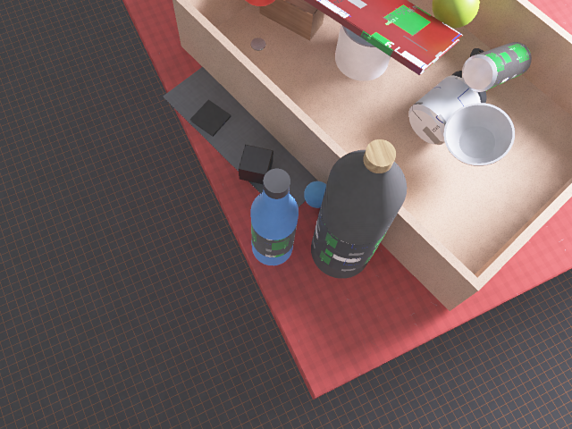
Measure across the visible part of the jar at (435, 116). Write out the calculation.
Physical span ≈ 9.9 cm
Edges: (417, 134), (466, 87)
Span in the image = √((466 - 417)² + (134 - 87)²) = 68 px
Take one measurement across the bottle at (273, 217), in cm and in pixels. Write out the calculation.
Physical span ≈ 5.7 cm
Edges: (251, 217), (298, 217)
Span in the image = 298 - 251 = 47 px
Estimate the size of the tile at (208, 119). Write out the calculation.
Physical span ≈ 4.5 cm
Edges: (201, 128), (219, 107)
Span in the image = √((219 - 201)² + (128 - 107)²) = 28 px
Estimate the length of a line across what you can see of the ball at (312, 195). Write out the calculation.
Physical span ≈ 3.6 cm
Edges: (310, 205), (317, 181)
Span in the image = √((317 - 310)² + (205 - 181)²) = 25 px
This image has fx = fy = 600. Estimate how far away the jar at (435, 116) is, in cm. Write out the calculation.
Distance = focal length · physical span / span in the image = 600 · 9.9 / 68 = 87.4 cm
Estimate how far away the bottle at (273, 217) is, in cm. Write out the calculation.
Distance = focal length · physical span / span in the image = 600 · 5.7 / 47 = 72.8 cm
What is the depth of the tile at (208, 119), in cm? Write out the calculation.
Distance = focal length · physical span / span in the image = 600 · 4.5 / 28 = 96.4 cm
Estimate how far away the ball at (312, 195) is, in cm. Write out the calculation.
Distance = focal length · physical span / span in the image = 600 · 3.6 / 25 = 86.4 cm
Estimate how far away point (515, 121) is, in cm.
97.2
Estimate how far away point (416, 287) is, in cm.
86.9
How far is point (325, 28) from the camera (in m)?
1.02
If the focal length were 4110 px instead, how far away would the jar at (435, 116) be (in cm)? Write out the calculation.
Distance = focal length · physical span / span in the image = 4110 · 9.9 / 68 = 598.4 cm
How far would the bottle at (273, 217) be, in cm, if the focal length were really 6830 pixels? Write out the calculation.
Distance = focal length · physical span / span in the image = 6830 · 5.7 / 47 = 828.3 cm
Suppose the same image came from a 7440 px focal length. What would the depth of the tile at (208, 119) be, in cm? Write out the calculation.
Distance = focal length · physical span / span in the image = 7440 · 4.5 / 28 = 1195.7 cm
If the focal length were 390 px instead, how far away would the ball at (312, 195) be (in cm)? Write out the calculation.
Distance = focal length · physical span / span in the image = 390 · 3.6 / 25 = 56.2 cm
